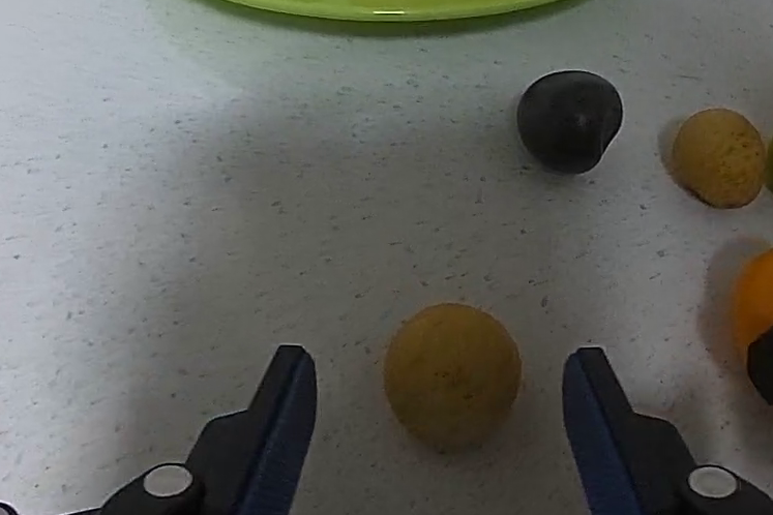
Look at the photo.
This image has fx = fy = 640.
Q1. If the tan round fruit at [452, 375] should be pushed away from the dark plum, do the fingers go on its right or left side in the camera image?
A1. right

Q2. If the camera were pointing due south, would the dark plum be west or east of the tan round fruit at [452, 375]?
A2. west

